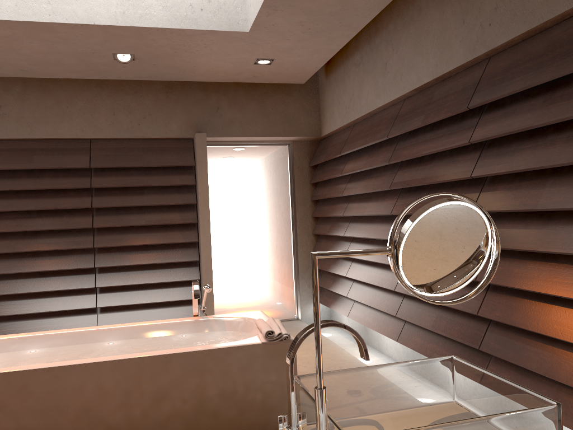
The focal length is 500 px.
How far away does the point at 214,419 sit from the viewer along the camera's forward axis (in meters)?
2.56

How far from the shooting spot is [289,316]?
553 centimetres

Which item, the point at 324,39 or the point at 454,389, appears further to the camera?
the point at 324,39

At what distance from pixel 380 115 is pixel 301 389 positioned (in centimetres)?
335

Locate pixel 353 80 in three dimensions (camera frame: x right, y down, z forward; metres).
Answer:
(0.60, -1.20, 4.43)

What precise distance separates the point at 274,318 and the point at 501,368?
3.14 meters

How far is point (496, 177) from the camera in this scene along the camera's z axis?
267 cm

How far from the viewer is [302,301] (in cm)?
554

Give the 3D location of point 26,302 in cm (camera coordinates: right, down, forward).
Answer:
(-240, 80, 458)

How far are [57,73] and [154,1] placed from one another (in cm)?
146

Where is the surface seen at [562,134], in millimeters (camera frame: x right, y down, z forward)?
(1221, -356, 2198)

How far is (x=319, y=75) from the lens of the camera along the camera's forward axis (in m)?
5.31

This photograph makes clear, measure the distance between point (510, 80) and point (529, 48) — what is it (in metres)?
0.18

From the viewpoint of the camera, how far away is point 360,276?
4317 mm

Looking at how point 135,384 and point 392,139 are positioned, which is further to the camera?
point 392,139

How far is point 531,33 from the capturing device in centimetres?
242

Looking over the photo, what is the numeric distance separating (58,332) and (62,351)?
0.21 meters

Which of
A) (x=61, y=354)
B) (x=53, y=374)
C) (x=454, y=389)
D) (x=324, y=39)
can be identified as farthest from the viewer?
(x=324, y=39)

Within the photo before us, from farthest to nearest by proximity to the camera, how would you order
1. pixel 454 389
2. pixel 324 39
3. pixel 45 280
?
pixel 45 280
pixel 324 39
pixel 454 389

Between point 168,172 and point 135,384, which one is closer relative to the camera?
point 135,384

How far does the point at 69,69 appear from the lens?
4239 millimetres

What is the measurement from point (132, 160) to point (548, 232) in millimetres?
3755

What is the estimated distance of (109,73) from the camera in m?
4.40
